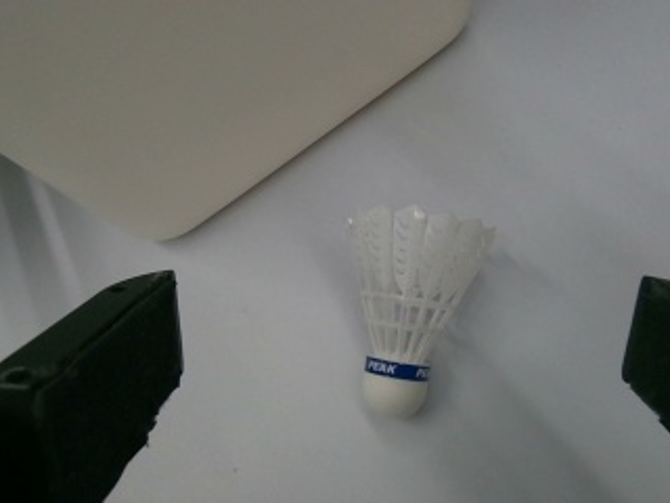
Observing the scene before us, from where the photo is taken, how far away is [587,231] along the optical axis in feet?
0.65

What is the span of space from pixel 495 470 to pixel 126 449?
14.3 cm

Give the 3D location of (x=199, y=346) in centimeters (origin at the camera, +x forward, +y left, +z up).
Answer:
(22.9, 6.7, -4.7)

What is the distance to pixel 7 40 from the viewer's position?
0.14m

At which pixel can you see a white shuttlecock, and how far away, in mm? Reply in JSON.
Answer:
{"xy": [411, 309], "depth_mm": 181}

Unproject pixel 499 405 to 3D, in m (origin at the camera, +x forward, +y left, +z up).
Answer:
(0.179, -0.066, -0.062)

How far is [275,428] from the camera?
0.658 feet

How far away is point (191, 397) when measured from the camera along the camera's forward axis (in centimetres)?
21.9

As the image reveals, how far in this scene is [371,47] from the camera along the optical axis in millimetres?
228

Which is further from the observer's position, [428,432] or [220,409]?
[220,409]

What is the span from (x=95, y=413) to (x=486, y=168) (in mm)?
207

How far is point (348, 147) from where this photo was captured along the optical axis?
10.18 inches

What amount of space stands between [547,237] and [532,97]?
0.277 feet

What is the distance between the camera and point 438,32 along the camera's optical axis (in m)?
0.25

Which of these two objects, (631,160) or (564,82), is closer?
(631,160)

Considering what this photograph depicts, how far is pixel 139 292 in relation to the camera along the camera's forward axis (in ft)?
0.27

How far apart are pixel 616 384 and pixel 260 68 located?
0.20 meters

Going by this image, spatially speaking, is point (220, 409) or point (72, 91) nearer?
point (72, 91)
